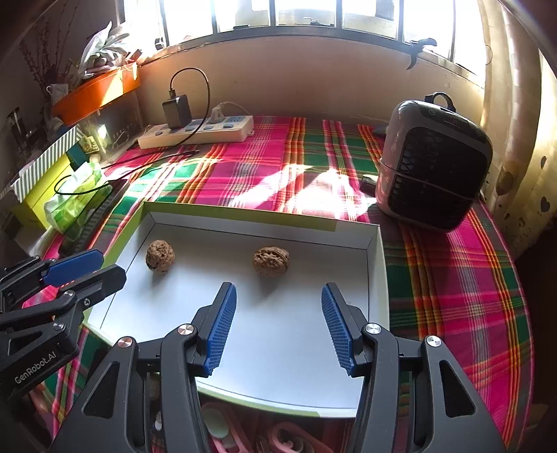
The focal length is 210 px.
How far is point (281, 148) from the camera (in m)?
0.329
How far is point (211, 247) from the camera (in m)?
0.203
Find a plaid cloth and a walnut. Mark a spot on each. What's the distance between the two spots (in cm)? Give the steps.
Plaid cloth: at (453, 285), depth ≈ 16.2 cm
Walnut: at (269, 260), depth ≈ 16.5 cm
Gap in the image plane ≈ 19.1 cm
Depth gap = 16.5 − 16.2 = 0.3 cm
Total distance = √(gap in the image plane² + depth gap²) = √(19.1² + 0.3²) = 19.1 cm
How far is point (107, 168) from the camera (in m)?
0.353
